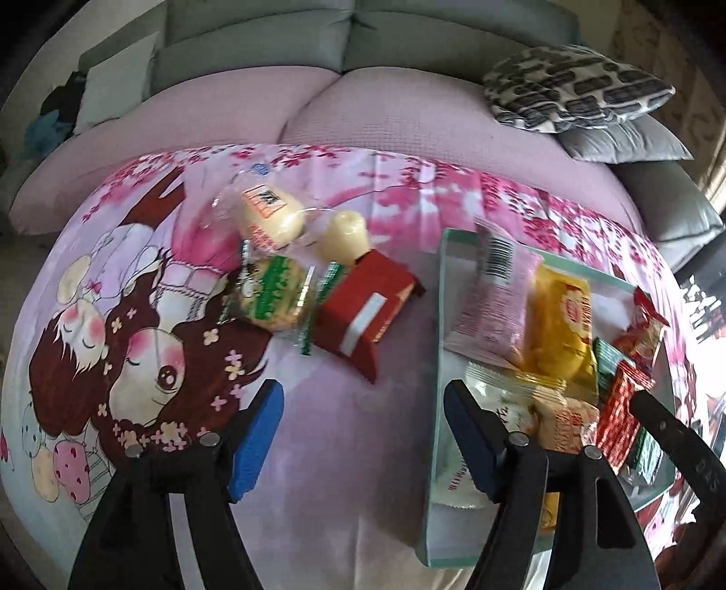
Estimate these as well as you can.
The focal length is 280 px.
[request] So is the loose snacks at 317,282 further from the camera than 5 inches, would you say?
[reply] Yes.
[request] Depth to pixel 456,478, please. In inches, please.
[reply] 5.2
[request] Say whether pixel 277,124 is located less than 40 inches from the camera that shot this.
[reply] Yes.
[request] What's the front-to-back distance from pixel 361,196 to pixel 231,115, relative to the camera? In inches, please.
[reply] 5.2
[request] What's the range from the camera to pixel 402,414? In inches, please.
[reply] 6.5
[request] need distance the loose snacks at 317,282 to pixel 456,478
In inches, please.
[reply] 5.9
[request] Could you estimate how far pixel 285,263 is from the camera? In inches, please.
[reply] 7.0
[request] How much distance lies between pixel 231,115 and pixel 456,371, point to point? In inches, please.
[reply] 21.9
